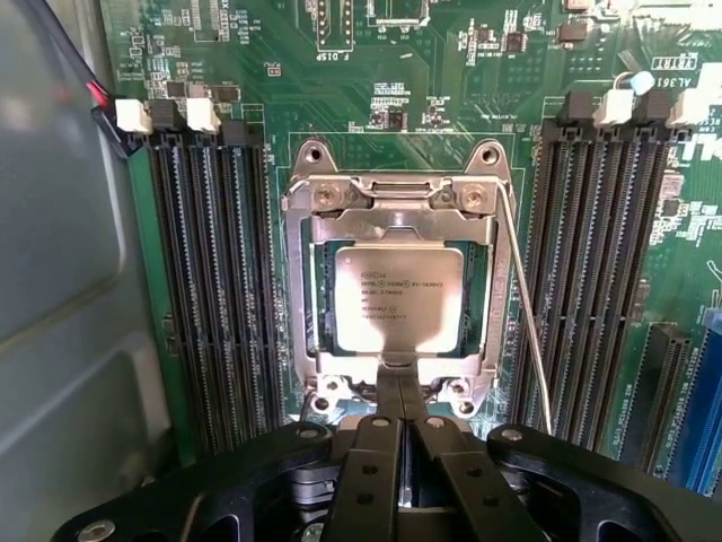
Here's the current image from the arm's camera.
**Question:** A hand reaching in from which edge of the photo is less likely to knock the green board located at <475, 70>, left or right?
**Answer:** left

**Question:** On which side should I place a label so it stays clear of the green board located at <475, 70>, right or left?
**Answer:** left

